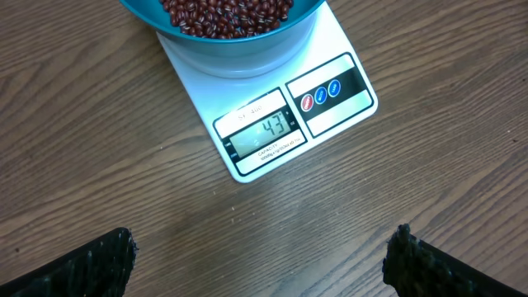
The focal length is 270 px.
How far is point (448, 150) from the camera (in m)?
0.263
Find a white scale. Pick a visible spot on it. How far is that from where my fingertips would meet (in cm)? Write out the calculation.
Where the fingertips would meet: pixel (262, 244), depth ≈ 9.5 cm
White scale: pixel (277, 98), depth ≈ 23.7 cm
Ahead = object depth − fingertip depth = 23.7 − 9.5 = 14.2 cm
Right of the fingertips ≈ 1.2 cm
Down from the fingertips ≈ -7.8 cm
Total distance = √(ahead² + right² + down²) = √(14.2² + 1.2² + (-7.8)²) = 16.2 cm
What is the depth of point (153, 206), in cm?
24.4
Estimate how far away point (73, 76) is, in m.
0.250
